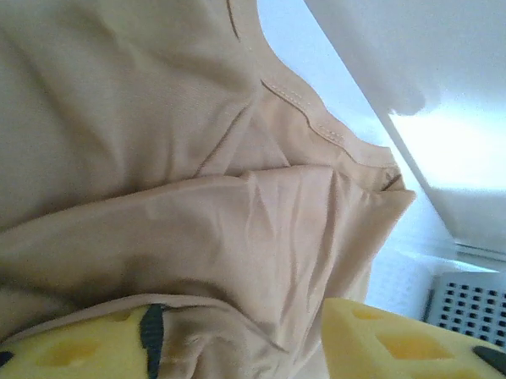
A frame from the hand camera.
does the tool need to go right to center on the tan cloth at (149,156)
(Y/N)
Answer: N.
In the wrist image, what vertical offset does the tan cloth have from the end effector's pointing axis? Use meters.
Answer: Up: 0.039 m.
Approach-axis distance from fingertips to the tan cloth, please. Use meters.
Answer: 0.022 m.
